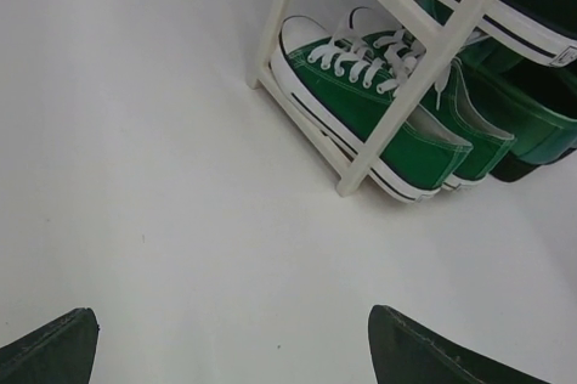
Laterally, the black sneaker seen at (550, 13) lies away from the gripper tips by 22.6 cm to the right.
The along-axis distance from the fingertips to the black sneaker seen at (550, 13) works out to 26.9 cm.
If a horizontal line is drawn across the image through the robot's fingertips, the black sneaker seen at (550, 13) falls above it.
